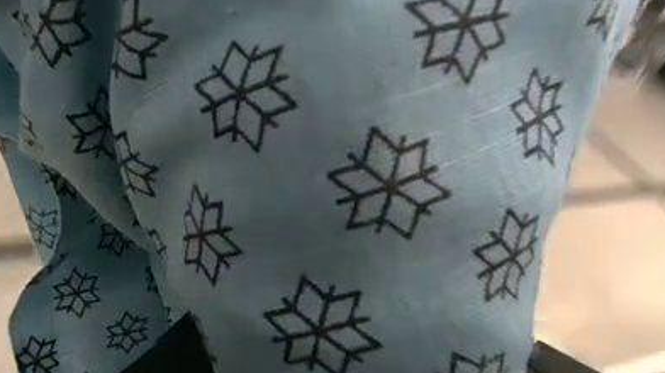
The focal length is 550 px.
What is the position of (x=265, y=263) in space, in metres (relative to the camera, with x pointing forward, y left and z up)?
(0.063, 0.008, -0.009)

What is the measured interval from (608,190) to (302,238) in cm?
305.6

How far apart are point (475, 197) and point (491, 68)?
1.4 centimetres

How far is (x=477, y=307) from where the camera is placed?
63 mm

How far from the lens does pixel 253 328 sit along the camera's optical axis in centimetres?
6.3

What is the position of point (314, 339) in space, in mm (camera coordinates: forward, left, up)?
(63, 2, -18)

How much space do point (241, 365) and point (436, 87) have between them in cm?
3.9

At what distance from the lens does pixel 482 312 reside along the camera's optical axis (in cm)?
6.3

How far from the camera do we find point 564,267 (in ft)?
7.461

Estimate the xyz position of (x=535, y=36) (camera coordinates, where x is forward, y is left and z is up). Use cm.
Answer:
(6.3, -2.2, 1.7)

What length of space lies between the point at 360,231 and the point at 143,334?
75mm

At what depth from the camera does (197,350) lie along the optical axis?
0.070 meters

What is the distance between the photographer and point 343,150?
0.196ft

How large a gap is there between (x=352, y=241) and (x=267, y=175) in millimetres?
12

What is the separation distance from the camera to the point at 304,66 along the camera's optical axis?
0.191ft

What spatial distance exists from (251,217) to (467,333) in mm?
28

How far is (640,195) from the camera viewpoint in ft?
9.351

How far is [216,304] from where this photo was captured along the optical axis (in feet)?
0.212
